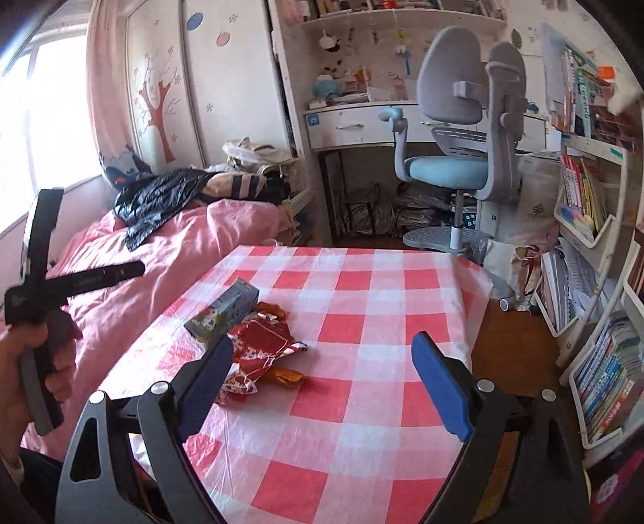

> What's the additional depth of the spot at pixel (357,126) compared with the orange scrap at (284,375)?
approx. 29.8 inches
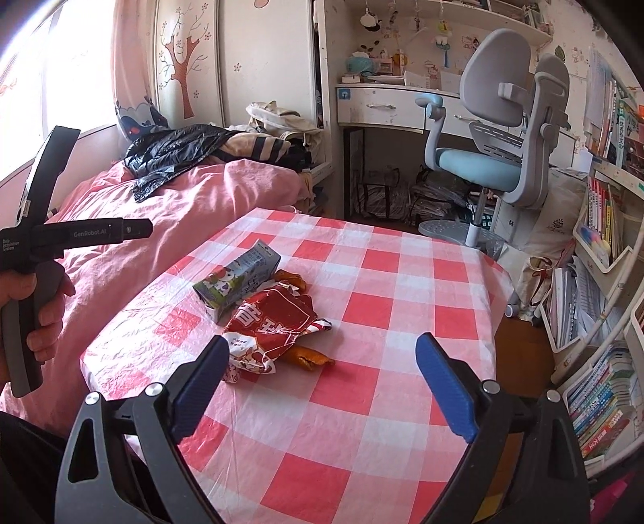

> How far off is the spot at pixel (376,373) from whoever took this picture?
approx. 9.1 inches
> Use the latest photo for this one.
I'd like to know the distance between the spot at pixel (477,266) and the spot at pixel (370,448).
approx. 13.0 inches
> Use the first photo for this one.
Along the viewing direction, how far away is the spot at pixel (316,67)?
approx. 44.9 inches
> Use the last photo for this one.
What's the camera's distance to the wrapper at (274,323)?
approx. 10.6 inches
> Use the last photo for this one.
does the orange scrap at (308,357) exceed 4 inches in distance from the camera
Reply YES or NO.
YES
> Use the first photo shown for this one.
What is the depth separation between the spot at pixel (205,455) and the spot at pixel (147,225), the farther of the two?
approx. 18.9 inches
